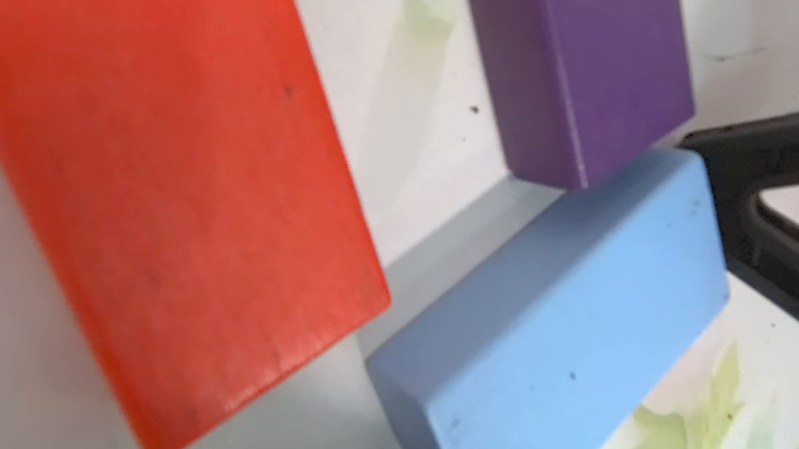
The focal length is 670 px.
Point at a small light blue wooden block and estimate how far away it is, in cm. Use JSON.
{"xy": [536, 354], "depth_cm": 9.0}
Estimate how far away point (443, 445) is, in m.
0.083
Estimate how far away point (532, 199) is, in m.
0.107
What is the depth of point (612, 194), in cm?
10.3
